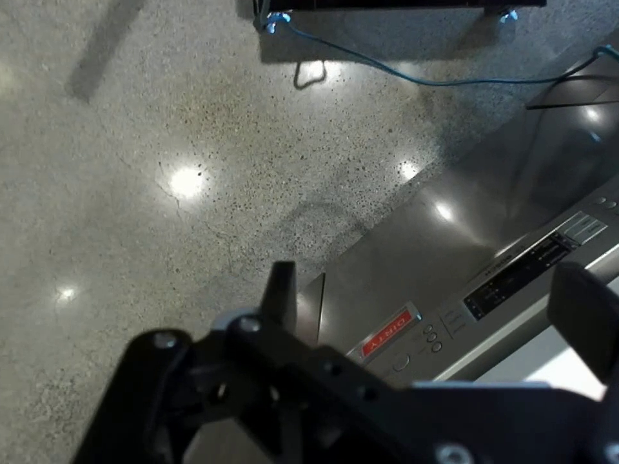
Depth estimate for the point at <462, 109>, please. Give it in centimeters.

~114.7 centimetres

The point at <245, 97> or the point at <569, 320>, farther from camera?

the point at <245, 97>

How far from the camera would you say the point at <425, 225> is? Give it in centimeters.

~87.7 centimetres

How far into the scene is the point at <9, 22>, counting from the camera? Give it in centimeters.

~121.4 centimetres

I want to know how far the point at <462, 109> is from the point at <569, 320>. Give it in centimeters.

~109.6 centimetres

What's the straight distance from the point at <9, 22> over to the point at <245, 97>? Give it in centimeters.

~61.3 centimetres

